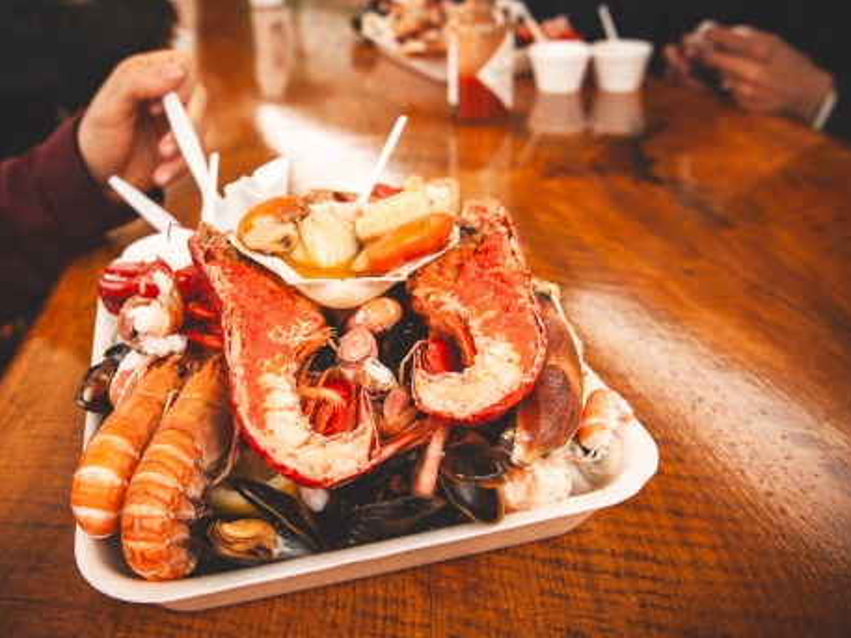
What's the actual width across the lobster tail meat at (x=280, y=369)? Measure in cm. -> 6.0 centimetres wide.
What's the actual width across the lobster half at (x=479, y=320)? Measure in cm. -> 7.5 centimetres wide.
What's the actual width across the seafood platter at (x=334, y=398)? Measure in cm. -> 27.1 centimetres wide.
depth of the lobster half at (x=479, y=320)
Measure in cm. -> Roughly 44.3 centimetres from the viewpoint.
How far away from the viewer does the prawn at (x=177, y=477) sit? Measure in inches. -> It's 16.1 inches away.
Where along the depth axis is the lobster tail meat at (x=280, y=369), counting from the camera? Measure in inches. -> Its depth is about 16.9 inches.
